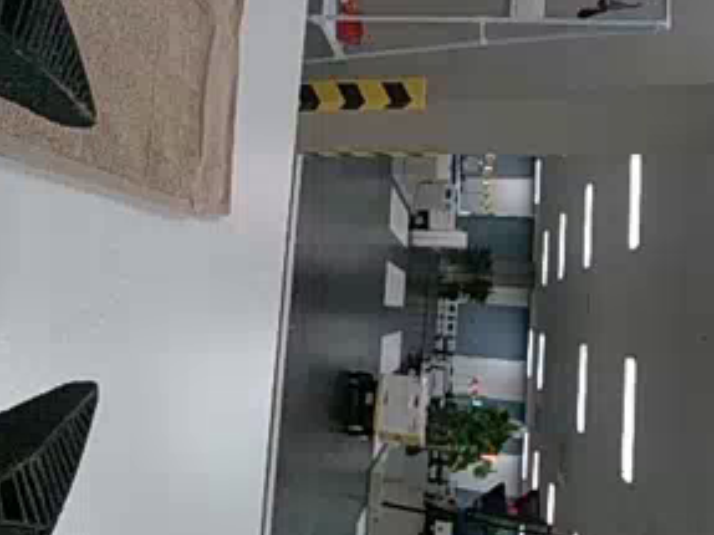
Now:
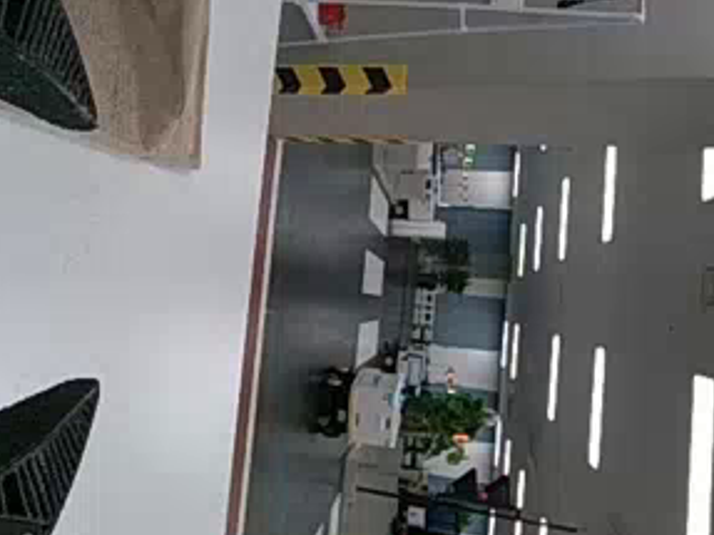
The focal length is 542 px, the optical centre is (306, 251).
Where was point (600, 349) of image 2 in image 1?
[630, 359]
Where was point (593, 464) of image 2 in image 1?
[627, 478]
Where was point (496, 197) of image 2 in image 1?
[517, 205]
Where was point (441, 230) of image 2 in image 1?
[462, 239]
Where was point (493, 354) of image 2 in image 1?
[518, 364]
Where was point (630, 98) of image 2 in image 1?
[656, 106]
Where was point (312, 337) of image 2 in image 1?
[334, 351]
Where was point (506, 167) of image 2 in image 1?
[526, 174]
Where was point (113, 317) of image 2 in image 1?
[144, 367]
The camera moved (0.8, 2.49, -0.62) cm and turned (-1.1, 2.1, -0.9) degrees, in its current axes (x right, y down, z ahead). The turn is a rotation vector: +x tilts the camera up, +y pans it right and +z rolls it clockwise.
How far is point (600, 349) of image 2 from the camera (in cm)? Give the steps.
In image 1: (630, 359)
Lens distortion: small
Without the rotation = (630, 359) rotated by (1.1, -2.1, 0.9) degrees = (601, 351)
Disparity in y = 351 - 349 = 2 px, too small to triangulate
Depth ≈ 583.4 cm
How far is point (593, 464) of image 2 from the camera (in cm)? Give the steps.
In image 1: (627, 478)
Lens distortion: small
Without the rotation = (627, 478) rotated by (1.1, -2.1, 0.9) degrees = (595, 466)
Disparity in x = 595 - 593 = 2 px, too small to triangulate
Depth ≈ 571.4 cm
